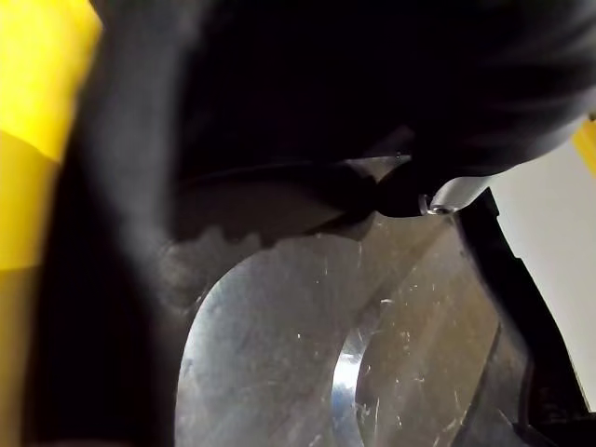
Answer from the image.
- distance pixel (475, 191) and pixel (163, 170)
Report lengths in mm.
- Roughly 118 mm in a straight line.
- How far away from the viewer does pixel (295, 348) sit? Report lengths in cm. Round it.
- Close to 12 cm.
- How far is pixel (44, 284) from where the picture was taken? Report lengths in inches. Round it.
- Around 3 in.
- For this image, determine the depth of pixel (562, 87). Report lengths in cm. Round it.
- 6 cm or so.
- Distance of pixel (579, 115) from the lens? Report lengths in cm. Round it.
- I'd say 9 cm.
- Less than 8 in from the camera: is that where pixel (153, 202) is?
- Yes
